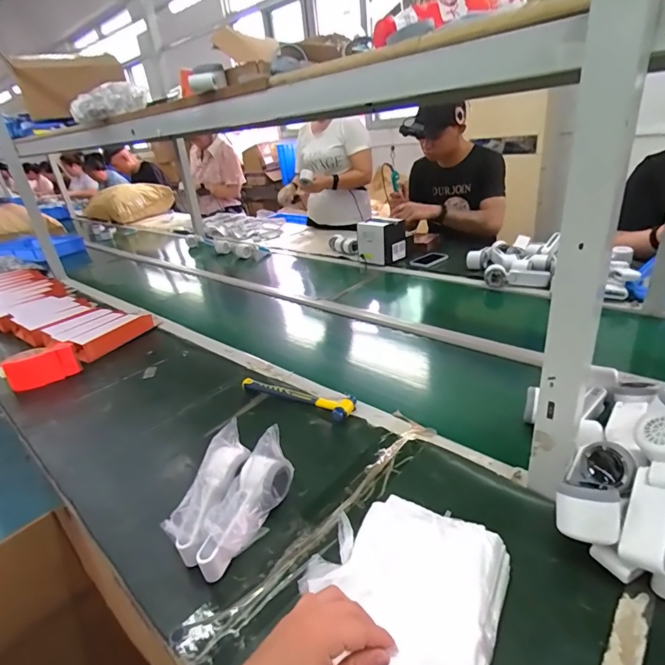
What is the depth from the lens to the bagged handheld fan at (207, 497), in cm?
55.2
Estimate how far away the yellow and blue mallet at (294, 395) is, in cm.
78.6
